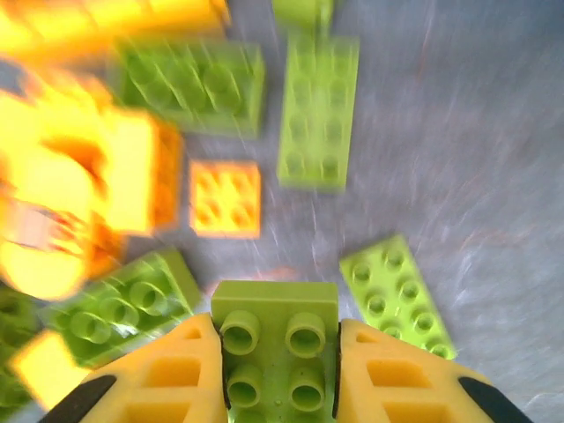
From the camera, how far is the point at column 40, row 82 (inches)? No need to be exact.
6in.

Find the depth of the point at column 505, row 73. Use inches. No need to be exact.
6in.

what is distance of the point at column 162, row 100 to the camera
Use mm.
150mm.

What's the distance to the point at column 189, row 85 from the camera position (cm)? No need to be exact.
15cm.

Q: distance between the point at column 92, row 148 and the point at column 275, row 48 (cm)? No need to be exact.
10cm.

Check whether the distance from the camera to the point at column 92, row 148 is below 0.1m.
No.

